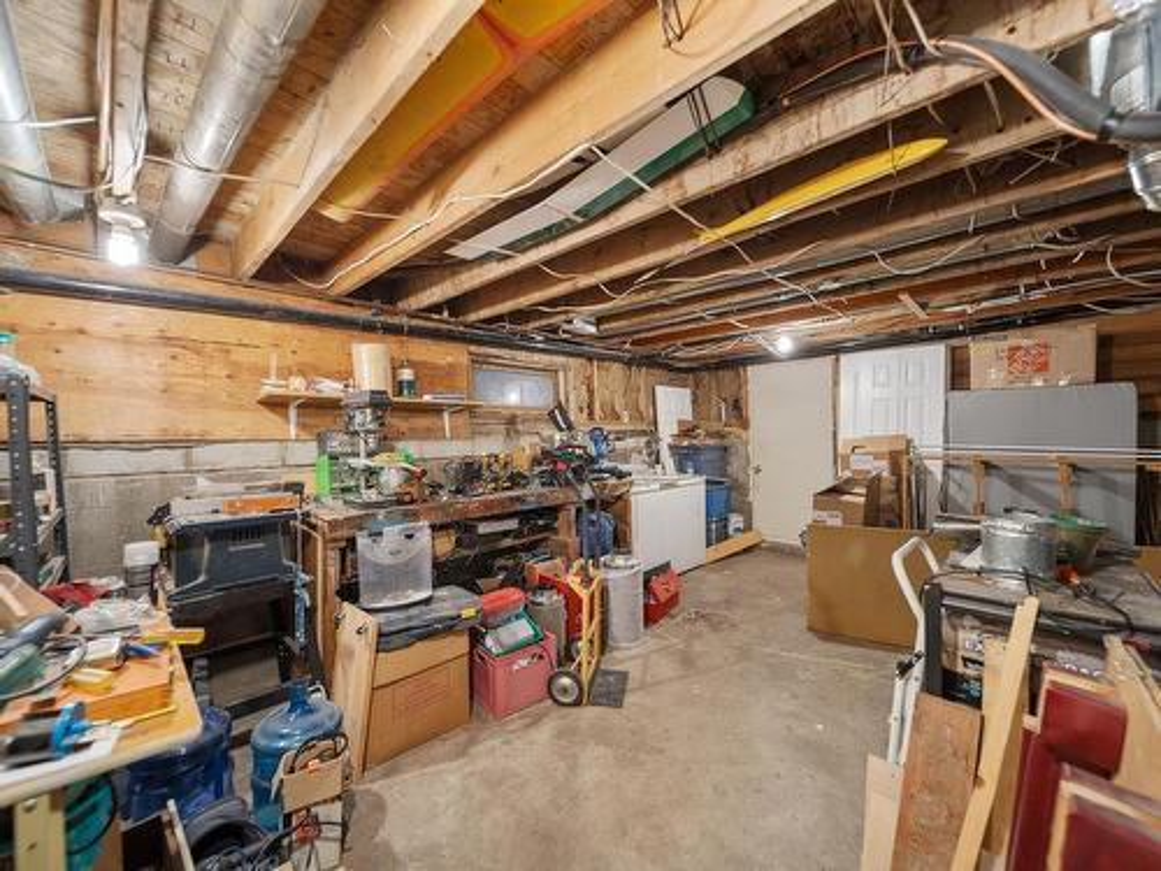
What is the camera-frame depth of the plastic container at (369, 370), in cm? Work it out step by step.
Opposite edges: (371, 341), (371, 391)
Actual size across the view ≈ 29.3 cm
Apparent size = 391 − 341 = 50 px
Focal length ≈ 470 px
Distance from the camera = focal length × actual size / apparent size = 470 × 29.3 / 50 = 275.4 cm
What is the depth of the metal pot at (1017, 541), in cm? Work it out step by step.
Opposite edges: (979, 545), (1056, 545)
Actual size across the view ≈ 24.3 cm
Apparent size = 1056 − 979 = 77 px
Distance from the camera = focal length × actual size / apparent size = 470 × 24.3 / 77 = 148.3 cm
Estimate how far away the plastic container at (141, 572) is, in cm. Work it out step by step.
Opposite edges: (142, 540), (142, 598)
Actual size across the view ≈ 23.0 cm
Apparent size = 598 − 540 = 58 px
Distance from the camera = focal length × actual size / apparent size = 470 × 23.0 / 58 = 186.4 cm
